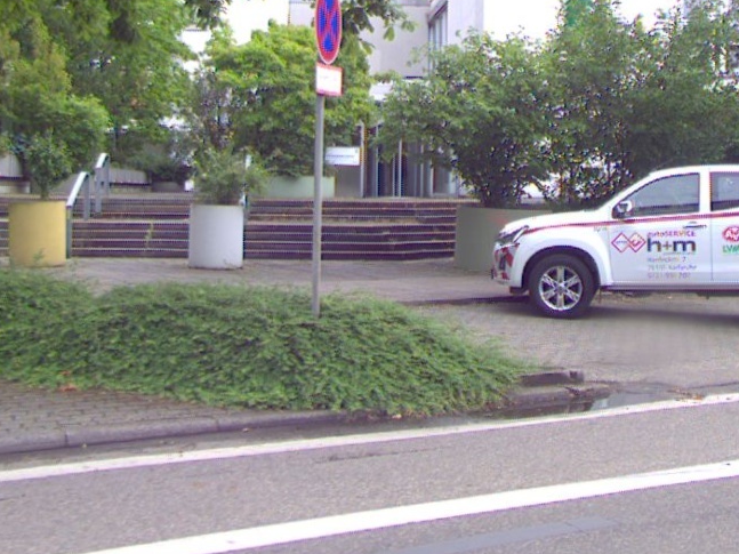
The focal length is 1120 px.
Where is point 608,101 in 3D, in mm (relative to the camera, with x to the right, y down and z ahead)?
(3846, -2733, 18013)

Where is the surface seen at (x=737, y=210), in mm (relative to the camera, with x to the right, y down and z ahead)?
(4153, -733, 12760)

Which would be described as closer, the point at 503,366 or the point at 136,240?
the point at 503,366

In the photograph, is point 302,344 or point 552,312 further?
point 552,312

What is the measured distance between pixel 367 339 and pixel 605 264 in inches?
217

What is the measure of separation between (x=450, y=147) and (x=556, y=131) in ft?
5.86

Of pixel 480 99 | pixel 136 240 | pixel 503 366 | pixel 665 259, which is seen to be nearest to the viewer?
pixel 503 366

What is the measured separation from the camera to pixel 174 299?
877 cm

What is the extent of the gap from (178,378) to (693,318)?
7051mm

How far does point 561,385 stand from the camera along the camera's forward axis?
9.04 metres

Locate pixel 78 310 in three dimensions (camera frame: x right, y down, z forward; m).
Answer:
(-2.27, 0.24, 8.76)

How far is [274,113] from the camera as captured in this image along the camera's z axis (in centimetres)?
2516

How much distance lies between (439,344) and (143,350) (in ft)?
7.38

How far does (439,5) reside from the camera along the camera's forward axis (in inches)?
1577

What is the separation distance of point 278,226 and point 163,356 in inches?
493

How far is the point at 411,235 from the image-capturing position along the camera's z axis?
70.2 feet

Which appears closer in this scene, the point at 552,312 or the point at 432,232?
the point at 552,312

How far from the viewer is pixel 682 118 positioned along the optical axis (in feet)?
64.7

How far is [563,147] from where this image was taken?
59.7 feet

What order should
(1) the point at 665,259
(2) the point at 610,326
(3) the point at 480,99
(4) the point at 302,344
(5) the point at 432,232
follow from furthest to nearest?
(5) the point at 432,232 > (3) the point at 480,99 > (1) the point at 665,259 > (2) the point at 610,326 > (4) the point at 302,344

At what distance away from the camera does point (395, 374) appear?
8409 mm

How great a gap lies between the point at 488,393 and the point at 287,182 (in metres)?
17.6

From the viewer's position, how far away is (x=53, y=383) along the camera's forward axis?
8171 mm
